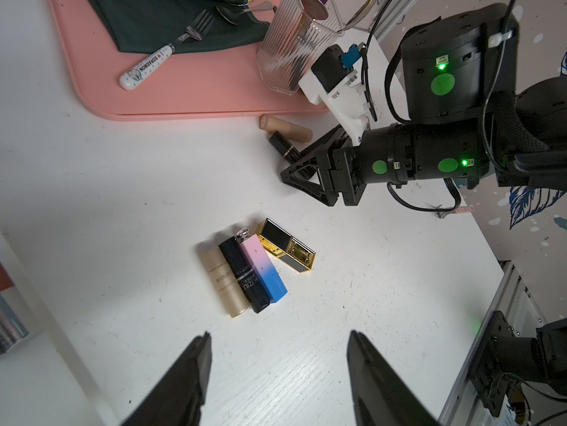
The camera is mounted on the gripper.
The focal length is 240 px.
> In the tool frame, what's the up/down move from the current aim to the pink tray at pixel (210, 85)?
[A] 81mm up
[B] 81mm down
A
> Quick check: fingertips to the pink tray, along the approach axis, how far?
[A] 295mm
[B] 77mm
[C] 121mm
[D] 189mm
A
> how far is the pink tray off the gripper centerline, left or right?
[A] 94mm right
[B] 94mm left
B
